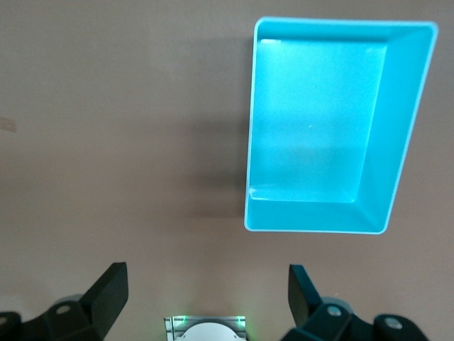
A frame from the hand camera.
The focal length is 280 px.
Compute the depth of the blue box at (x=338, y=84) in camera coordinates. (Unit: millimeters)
Roughly 480 mm
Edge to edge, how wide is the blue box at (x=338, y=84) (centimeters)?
Roughly 25 cm
